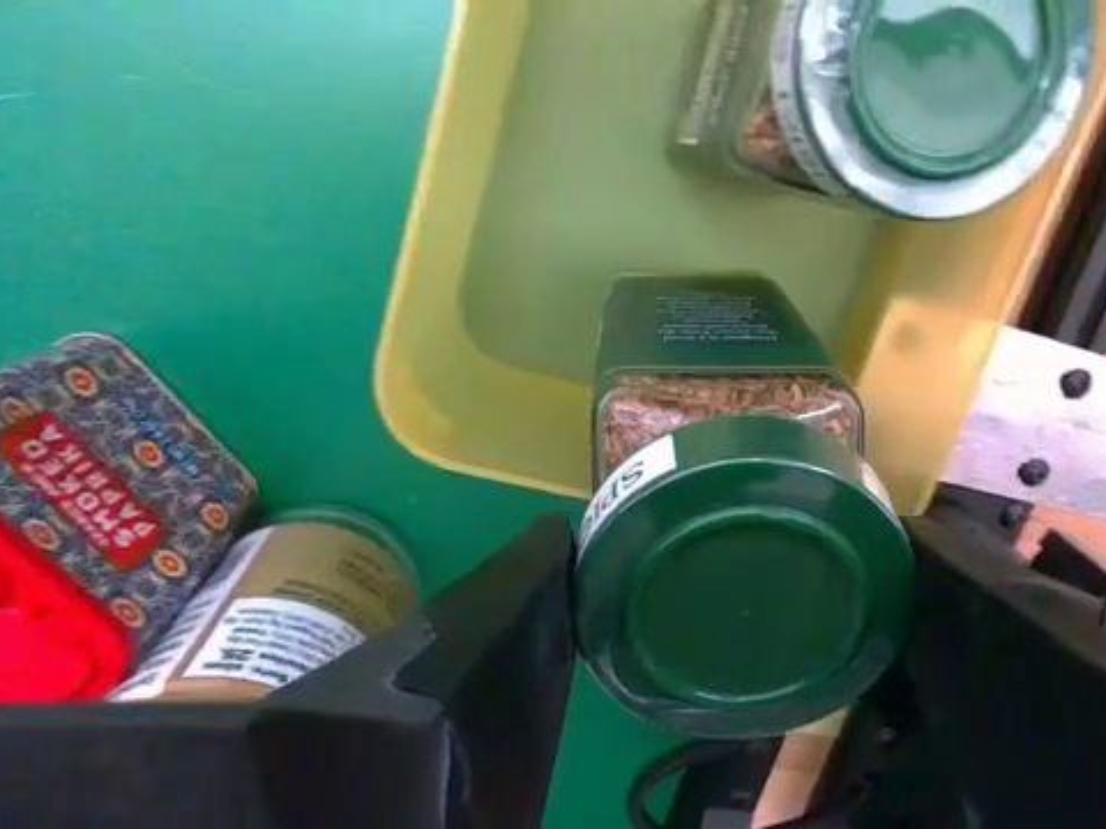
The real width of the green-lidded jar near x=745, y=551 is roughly 4 centimetres.
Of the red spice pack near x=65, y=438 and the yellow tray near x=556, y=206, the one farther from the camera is the yellow tray.
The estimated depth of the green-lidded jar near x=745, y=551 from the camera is 9 centimetres.
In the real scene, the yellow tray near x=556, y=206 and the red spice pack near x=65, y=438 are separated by 13 centimetres, point to point.
